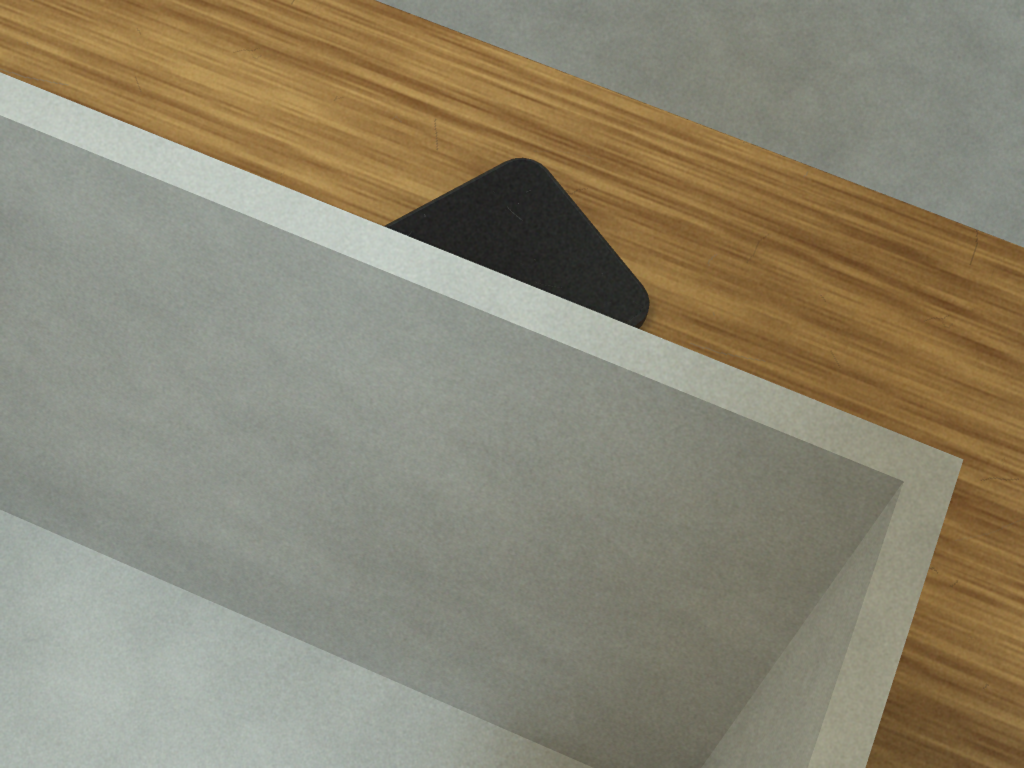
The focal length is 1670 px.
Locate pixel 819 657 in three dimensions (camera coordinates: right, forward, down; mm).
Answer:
(52, 280, 46)

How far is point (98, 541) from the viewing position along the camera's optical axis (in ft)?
1.54

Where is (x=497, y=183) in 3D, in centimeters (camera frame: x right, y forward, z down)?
(-0.5, 54.0, -6.5)

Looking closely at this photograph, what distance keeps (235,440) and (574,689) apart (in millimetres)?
110

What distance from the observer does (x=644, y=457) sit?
29.4cm

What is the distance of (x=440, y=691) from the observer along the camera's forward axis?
18.01 inches

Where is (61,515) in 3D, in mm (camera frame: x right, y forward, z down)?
(-125, 461, 36)

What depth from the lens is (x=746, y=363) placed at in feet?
1.73

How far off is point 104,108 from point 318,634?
7.96 inches

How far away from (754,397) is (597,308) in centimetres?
25.3

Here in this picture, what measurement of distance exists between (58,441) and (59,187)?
0.13 metres

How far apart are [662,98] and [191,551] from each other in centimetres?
135.9

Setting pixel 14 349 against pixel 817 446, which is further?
pixel 14 349

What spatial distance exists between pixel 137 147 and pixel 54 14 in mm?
311

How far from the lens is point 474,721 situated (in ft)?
1.52

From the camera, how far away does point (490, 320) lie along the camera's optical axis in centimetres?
27.5

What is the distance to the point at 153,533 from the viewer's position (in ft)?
1.45

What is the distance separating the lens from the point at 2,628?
46.4cm

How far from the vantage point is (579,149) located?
55.9 centimetres

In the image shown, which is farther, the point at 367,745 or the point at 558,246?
the point at 558,246

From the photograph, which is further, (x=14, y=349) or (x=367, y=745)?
(x=367, y=745)

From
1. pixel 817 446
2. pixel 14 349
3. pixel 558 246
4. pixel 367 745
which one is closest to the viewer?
pixel 817 446

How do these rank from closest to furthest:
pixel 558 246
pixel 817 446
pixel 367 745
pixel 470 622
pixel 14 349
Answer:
1. pixel 817 446
2. pixel 14 349
3. pixel 470 622
4. pixel 367 745
5. pixel 558 246
